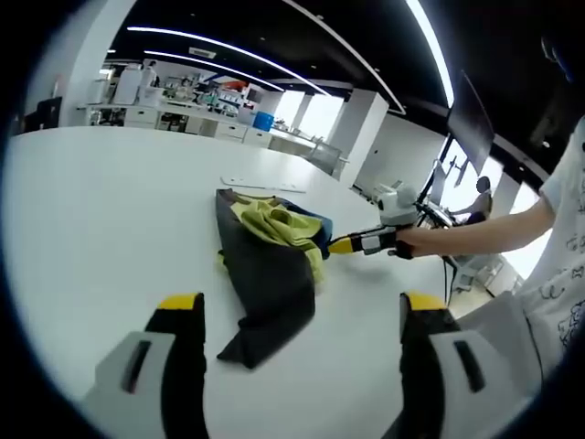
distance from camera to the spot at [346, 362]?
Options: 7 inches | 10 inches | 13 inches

7 inches

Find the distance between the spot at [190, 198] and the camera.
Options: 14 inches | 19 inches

14 inches

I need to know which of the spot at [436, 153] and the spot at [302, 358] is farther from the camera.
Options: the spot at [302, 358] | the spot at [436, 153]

the spot at [436, 153]

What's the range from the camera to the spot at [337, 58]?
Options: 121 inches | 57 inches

121 inches

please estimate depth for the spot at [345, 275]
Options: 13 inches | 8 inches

13 inches

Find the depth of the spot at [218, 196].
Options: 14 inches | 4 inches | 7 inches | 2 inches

14 inches

